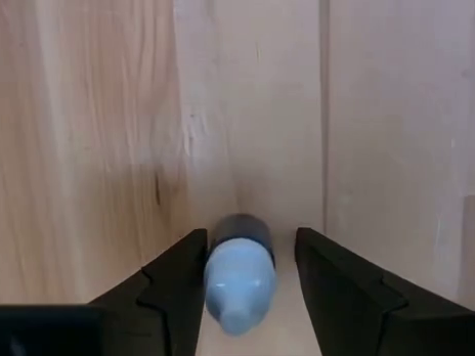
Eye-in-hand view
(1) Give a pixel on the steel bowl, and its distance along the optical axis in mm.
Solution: Not found
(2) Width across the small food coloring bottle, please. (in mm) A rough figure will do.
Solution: 19
